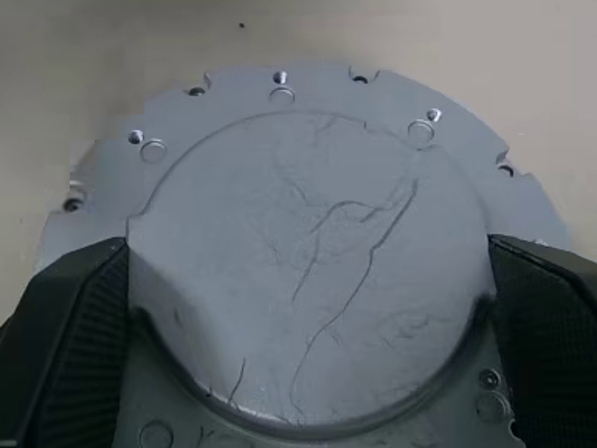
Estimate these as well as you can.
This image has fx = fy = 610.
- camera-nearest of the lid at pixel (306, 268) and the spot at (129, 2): lid at pixel (306, 268)
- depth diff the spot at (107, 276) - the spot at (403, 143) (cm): -2
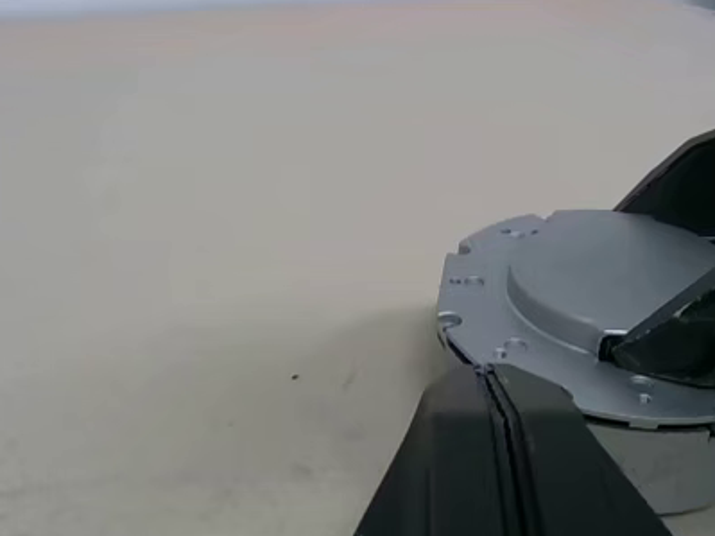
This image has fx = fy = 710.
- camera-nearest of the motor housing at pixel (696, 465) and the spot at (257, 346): motor housing at pixel (696, 465)
